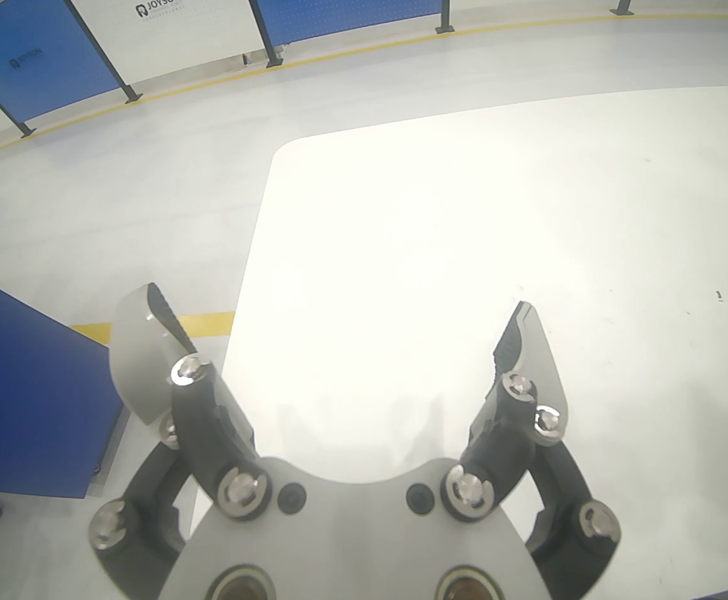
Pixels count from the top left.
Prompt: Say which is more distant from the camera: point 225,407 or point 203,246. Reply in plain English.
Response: My answer is point 203,246.

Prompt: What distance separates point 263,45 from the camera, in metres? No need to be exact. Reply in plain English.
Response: Its depth is about 2.6 m.

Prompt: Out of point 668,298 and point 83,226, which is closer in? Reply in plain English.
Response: That's point 668,298.

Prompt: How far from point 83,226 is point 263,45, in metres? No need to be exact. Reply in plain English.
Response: Estimated: 2.2 m.

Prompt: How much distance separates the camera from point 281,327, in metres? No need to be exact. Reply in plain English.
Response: 0.3 m from the camera.

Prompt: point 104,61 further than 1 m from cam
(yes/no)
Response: yes

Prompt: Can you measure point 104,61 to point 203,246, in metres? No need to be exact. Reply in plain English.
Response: Best guess: 2.8 m.

